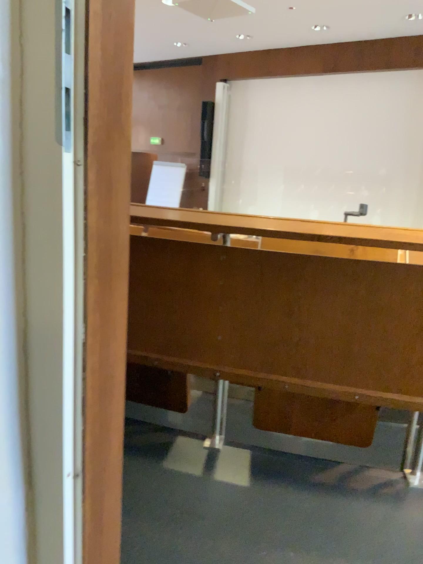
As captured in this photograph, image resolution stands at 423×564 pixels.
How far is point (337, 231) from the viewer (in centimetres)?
120

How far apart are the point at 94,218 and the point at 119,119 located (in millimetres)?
122

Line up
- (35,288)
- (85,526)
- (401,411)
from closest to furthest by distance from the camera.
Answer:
(35,288) → (85,526) → (401,411)

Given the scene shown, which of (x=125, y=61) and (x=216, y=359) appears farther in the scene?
(x=216, y=359)

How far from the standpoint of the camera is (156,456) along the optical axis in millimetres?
1499

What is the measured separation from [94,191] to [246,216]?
814 mm

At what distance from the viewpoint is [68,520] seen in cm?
61

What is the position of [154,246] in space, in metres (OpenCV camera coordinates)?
(-0.18, -0.09, 1.47)

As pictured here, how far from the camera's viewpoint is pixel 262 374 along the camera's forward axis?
58.9 inches

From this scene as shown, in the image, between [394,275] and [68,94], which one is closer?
[68,94]

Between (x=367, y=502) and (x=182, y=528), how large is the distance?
0.55 m

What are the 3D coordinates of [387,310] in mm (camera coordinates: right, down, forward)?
(513, 101, 1362)

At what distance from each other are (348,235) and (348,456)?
1.18 metres

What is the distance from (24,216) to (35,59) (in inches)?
6.3

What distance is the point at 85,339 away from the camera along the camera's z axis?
574mm

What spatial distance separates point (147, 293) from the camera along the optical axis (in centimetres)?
153

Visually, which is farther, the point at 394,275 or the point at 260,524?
the point at 394,275

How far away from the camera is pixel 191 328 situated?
153cm

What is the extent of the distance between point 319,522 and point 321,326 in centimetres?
54

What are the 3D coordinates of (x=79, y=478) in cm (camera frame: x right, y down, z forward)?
(-17, 26, 61)

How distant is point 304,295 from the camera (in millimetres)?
1397

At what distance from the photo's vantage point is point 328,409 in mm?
1592

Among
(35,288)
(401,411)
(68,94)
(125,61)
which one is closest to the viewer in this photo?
(68,94)
